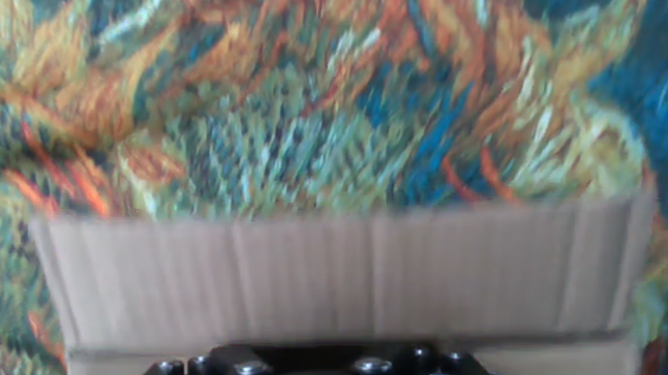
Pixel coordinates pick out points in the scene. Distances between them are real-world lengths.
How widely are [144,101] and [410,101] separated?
0.495ft

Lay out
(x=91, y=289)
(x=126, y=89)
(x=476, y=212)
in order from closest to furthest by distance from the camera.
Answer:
(x=476, y=212), (x=91, y=289), (x=126, y=89)

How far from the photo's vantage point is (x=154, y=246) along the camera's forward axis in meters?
0.198

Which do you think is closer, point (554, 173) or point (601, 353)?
point (601, 353)

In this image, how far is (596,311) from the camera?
8.19 inches

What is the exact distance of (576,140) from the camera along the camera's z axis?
34.2cm

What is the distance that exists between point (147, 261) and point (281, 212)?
15.6 cm

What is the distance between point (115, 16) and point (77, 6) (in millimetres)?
24

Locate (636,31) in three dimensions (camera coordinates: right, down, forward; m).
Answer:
(0.167, -0.086, 0.336)

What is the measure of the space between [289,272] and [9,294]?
0.245 meters

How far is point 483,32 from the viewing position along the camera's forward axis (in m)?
0.340

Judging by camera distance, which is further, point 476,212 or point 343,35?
point 343,35

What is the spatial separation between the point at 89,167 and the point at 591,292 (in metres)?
0.277

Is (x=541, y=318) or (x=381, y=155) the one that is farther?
(x=381, y=155)

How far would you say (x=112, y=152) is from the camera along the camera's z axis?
0.351m

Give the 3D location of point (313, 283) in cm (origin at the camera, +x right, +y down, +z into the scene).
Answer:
(-0.7, 3.1, 19.9)

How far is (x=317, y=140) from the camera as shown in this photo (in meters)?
0.349

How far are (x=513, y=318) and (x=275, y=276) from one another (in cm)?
7.7

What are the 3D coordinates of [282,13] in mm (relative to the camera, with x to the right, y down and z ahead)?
(-30, -100, 339)

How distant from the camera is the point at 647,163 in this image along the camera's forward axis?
13.42 inches

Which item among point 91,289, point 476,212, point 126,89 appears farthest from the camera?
point 126,89

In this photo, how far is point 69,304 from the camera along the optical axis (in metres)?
0.212

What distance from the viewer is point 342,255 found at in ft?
0.637
